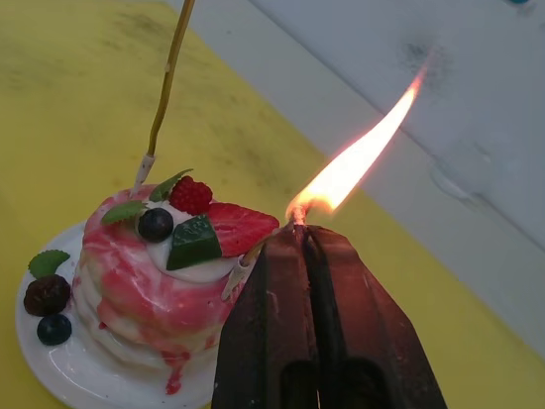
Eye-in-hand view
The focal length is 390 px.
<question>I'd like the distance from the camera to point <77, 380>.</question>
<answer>16.9cm</answer>
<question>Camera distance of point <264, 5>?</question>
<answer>75.5cm</answer>
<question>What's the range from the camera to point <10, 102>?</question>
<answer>27.9cm</answer>
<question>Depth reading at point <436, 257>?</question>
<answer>42.8cm</answer>
